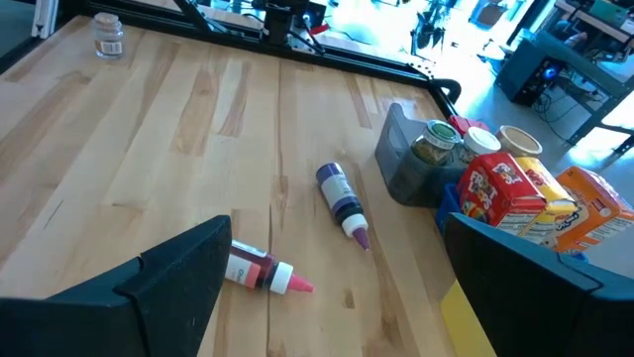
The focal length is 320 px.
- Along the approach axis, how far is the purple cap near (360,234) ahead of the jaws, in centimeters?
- Roughly 22.3 cm.
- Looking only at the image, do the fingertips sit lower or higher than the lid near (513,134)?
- The fingertips are lower in the image.
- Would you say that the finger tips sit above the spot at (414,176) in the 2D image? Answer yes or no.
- No.
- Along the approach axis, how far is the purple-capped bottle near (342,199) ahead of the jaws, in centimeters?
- Roughly 25.2 cm.
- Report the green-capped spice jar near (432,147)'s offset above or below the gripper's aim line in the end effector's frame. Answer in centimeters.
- It's 4.8 cm down in the gripper's frame.
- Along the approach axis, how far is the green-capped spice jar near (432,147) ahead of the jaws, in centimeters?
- Roughly 29.0 cm.
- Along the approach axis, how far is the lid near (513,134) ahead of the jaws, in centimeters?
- Roughly 32.8 cm.
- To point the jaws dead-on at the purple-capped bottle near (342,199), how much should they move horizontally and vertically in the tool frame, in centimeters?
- The gripper should go 2.2 cm right and 10.2 cm down.
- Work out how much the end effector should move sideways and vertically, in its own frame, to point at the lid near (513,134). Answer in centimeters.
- Aligning the claw with the lid near (513,134) in the gripper's own frame takes 25.6 cm right and 4.0 cm down.
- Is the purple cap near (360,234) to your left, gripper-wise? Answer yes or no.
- no
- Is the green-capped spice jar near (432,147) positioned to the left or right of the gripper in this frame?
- Right for the green-capped spice jar near (432,147).
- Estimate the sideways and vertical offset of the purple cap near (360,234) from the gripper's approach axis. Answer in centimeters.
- Aligning the claw with the purple cap near (360,234) in the gripper frame takes 4.1 cm right and 13.1 cm down.
